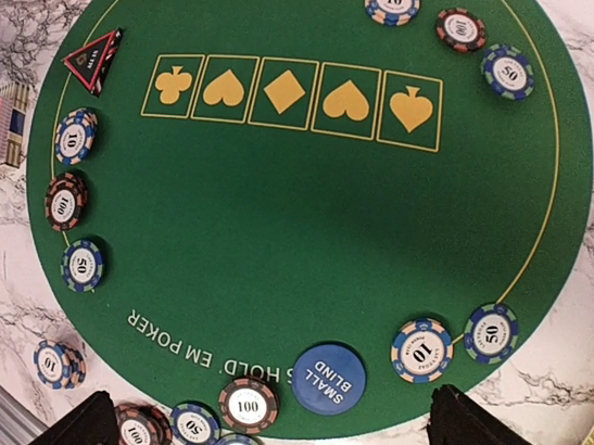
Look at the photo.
Point (197, 366) is at a depth of 9.5 in.
Of the pair point (530, 422) and the triangular marker at (93, 59), the one farther out is the triangular marker at (93, 59).
The z-distance from the camera to the mat at (297, 230) is 9.6 in.
The camera sees the blue small-blind button at (327, 378) at a depth of 8.9 in.
Looking through the camera, point (243, 234) is about 9.8 in away.
From the lens, point (527, 369) is about 8.5 in away.
The camera sees point (431, 65) at a depth of 9.7 in.
